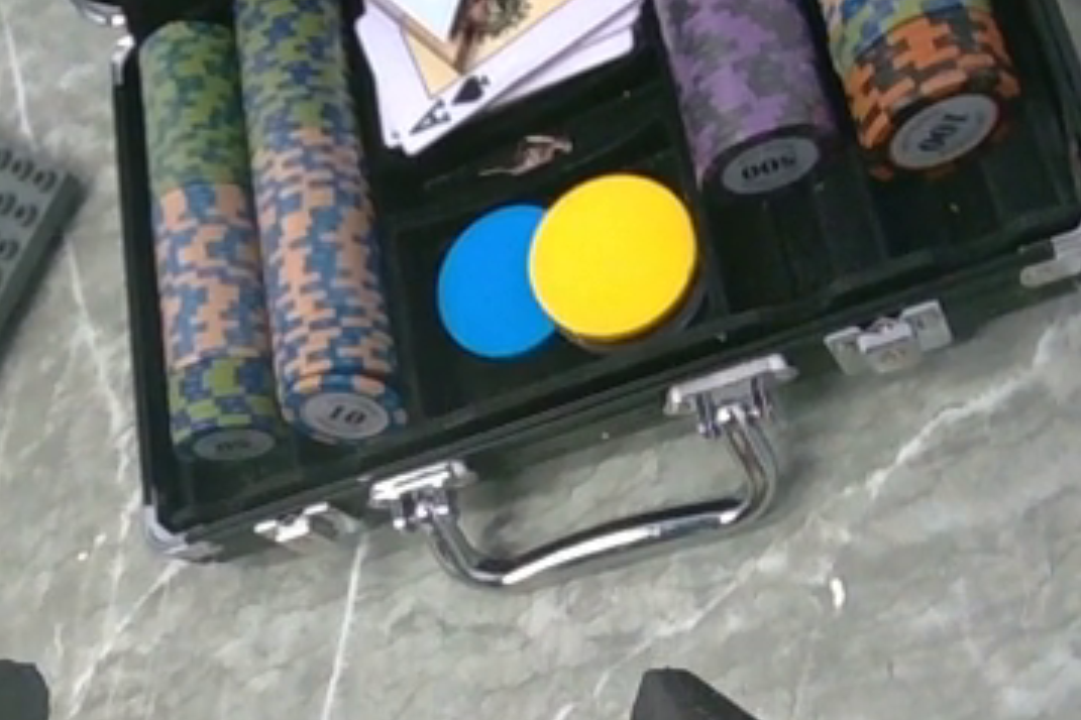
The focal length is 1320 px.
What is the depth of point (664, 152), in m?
0.400
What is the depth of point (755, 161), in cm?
35.7
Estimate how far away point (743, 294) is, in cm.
37.2
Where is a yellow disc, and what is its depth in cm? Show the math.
Location: (613, 252)
Endpoints: (531, 260), (694, 260)
Size in pixels = 694 - 531 = 163 px
Physical size ≈ 4.8 cm
Distance = focal length * physical size / size in pixels = 1320 * 4.8 / 163 = 38.9 cm
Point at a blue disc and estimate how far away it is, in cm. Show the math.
Location: (498, 322)
Endpoints: (487, 214), (501, 359)
Size in pixels = sqrt((501 - 487)^2 + (359 - 214)^2) = 146 px
Physical size ≈ 4.9 cm
Distance = focal length * physical size / size in pixels = 1320 * 4.9 / 146 = 44.3 cm
